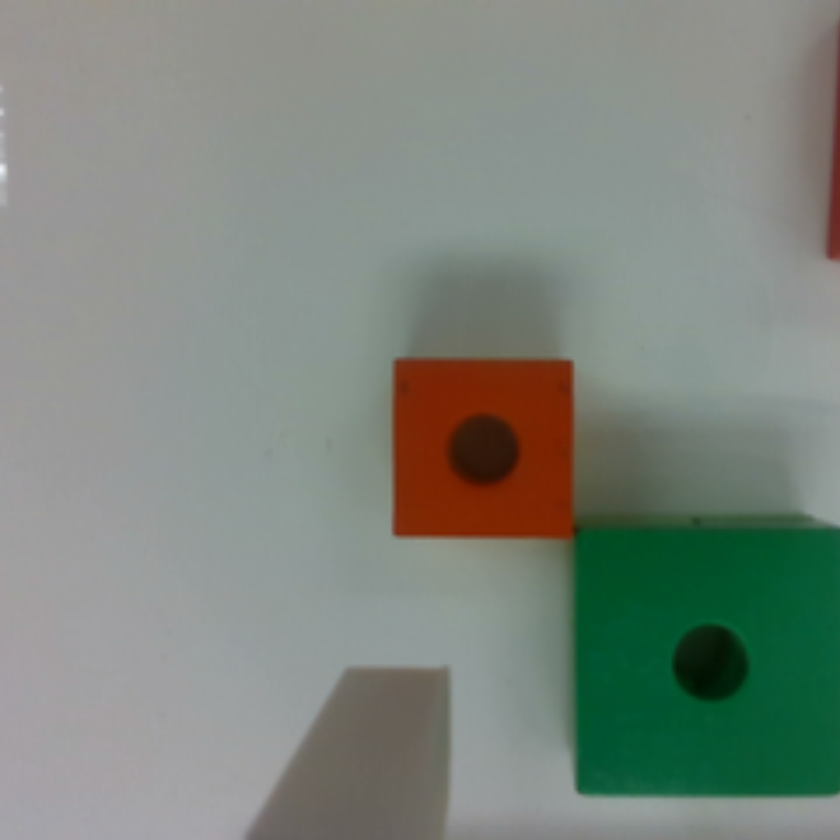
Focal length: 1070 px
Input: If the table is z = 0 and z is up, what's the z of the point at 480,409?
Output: 3.2 cm
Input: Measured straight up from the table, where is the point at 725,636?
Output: 2.5 cm
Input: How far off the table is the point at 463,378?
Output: 3.2 cm
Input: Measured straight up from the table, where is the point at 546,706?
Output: 0.0 cm
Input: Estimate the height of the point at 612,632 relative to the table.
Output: 3.2 cm
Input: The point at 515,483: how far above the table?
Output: 3.3 cm
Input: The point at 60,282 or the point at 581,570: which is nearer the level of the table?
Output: the point at 60,282
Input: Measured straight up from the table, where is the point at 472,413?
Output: 3.2 cm
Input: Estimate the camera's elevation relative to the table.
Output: 26.0 cm
